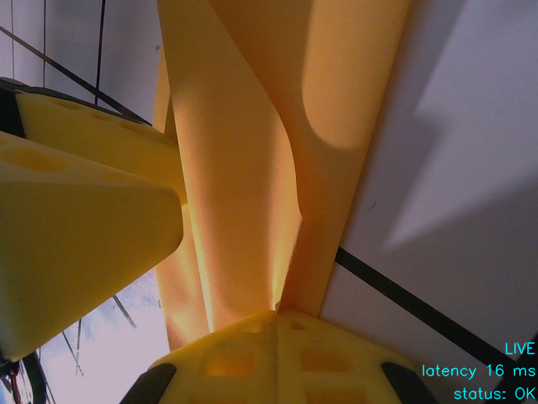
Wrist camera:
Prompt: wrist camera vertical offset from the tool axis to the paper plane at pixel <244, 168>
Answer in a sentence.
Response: In the gripper's frame, the paper plane at pixel <244, 168> sits relative to its pointing line, up or down, at 42 mm up.

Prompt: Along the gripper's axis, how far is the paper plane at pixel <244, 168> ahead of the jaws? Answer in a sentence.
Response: Measured along the approach axis, the fingertips are short of the paper plane at pixel <244, 168> by 14 mm.

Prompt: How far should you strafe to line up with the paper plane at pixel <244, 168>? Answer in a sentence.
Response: Measured sideways from the fingers, the position of the paper plane at pixel <244, 168> is 9 mm to the left.

